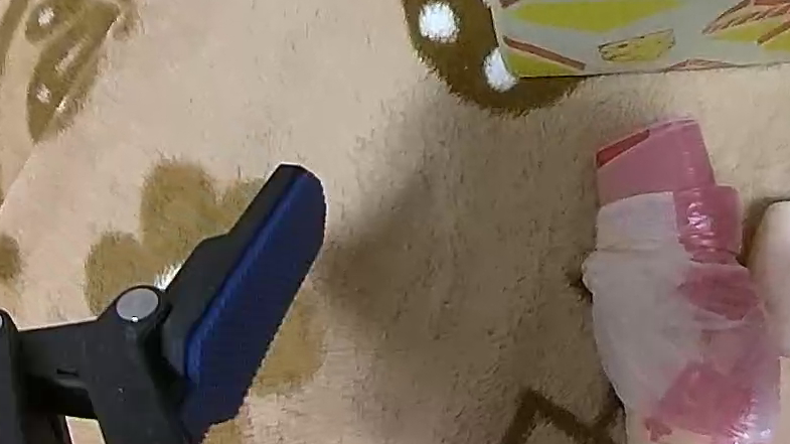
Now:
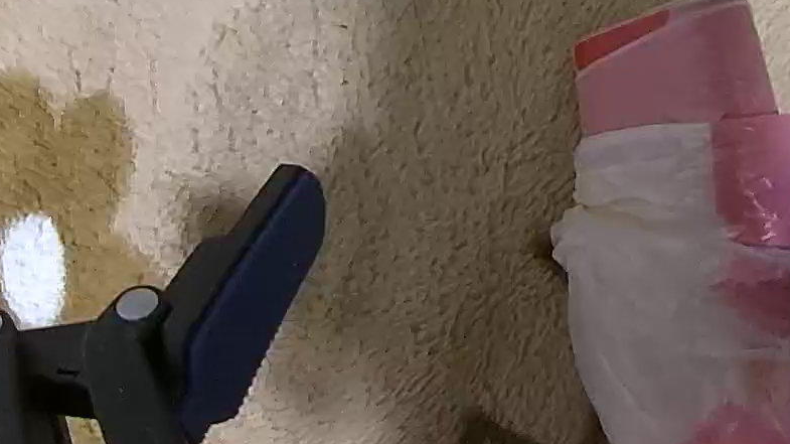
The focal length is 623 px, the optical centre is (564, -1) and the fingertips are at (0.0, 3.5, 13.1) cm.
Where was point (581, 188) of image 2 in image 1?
[599, 238]
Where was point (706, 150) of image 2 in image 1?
[673, 208]
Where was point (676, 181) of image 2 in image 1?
[656, 226]
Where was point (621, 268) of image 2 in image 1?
[624, 282]
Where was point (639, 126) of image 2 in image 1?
[634, 195]
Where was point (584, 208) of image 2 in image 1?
[601, 250]
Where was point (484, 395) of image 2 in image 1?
[535, 377]
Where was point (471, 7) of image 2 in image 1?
[527, 131]
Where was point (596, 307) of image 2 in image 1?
[609, 308]
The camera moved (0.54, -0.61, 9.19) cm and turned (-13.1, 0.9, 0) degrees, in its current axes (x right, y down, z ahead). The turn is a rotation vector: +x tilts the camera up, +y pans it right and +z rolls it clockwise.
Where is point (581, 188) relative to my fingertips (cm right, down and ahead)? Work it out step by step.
In image 1: (599, 238)
Lens distortion: too large to triangulate
Estimated depth ~ 13.0 cm
Right of the camera ~ 0.4 cm
Down from the camera ~ 4.1 cm
Offset = (right, down, depth) - fingertips = (0.4, 4.1, 13.0) - (0.0, 3.5, 13.1) = (0.4, 0.6, -0.1) cm
If I closed now, would that point be between the fingertips? yes
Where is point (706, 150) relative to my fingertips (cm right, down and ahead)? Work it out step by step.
In image 1: (673, 208)
Lens distortion: too large to triangulate
Estimated depth ~ 11.1 cm
Right of the camera = (x - centre x) * depth / focal length = (706 - 564) * 11.1 / 623 = 2.5 cm
Down from the camera = (y - centre y) * depth / focal length = (150 - (-1)) * 11.1 / 623 = 2.7 cm
Offset = (right, down, depth) - fingertips = (2.5, 2.7, 11.1) - (0.0, 3.5, 13.1) = (2.5, -0.8, -2.0) cm
If I closed now, would that point be between the fingertips? maybe
